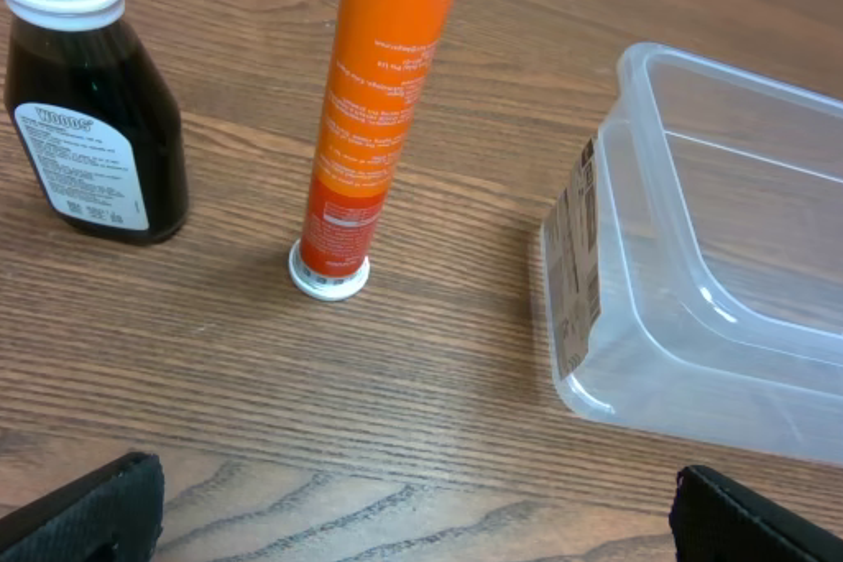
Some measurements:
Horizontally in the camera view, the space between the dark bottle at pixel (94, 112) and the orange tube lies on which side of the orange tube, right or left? left
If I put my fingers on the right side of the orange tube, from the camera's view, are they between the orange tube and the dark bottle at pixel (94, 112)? no
